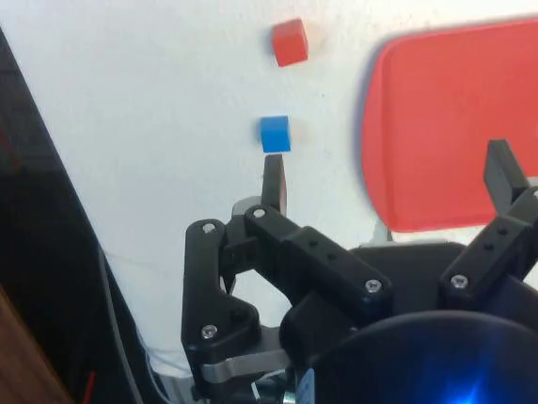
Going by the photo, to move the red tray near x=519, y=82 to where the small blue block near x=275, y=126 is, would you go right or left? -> left
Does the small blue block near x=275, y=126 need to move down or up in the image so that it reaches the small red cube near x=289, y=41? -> up
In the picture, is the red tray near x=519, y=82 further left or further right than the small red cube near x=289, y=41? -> right
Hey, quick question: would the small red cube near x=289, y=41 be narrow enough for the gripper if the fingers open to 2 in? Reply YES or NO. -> YES
